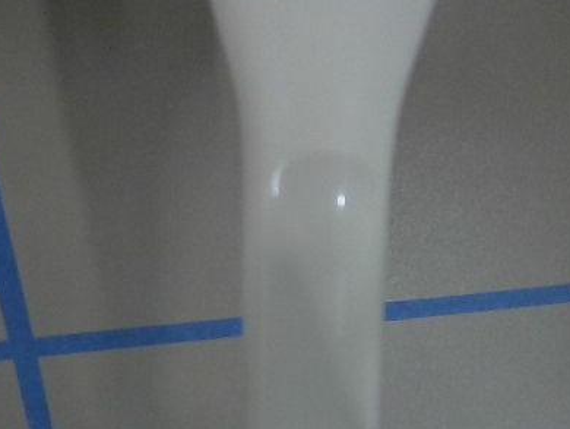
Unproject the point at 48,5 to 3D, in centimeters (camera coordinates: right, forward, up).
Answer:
(-7.4, 20.5, 6.5)

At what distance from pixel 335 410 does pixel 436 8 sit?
0.528ft

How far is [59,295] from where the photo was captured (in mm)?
259

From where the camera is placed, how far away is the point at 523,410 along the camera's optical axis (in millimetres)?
335

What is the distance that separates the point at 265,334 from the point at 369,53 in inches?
1.74

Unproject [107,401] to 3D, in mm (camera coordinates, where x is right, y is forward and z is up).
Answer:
(-77, 290, -81)

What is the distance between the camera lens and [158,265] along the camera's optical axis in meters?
0.260

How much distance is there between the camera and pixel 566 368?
32.4 centimetres

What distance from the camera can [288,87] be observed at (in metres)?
0.092

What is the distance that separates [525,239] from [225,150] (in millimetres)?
130

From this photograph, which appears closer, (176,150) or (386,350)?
(176,150)

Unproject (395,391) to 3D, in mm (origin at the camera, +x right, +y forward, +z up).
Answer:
(50, 315, -81)

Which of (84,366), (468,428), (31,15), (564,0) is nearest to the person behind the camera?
(31,15)

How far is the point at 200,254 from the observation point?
0.260m

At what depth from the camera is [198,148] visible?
238 mm

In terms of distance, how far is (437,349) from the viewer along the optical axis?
306 millimetres

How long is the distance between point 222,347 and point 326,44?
0.213m

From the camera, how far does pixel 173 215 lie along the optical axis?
9.85 inches

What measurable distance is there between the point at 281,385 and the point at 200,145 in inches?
5.70

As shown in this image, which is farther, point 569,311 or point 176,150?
point 569,311

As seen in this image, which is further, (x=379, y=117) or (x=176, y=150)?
(x=176, y=150)

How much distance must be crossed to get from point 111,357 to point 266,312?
0.637ft

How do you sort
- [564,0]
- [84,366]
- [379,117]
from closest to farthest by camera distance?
1. [379,117]
2. [564,0]
3. [84,366]
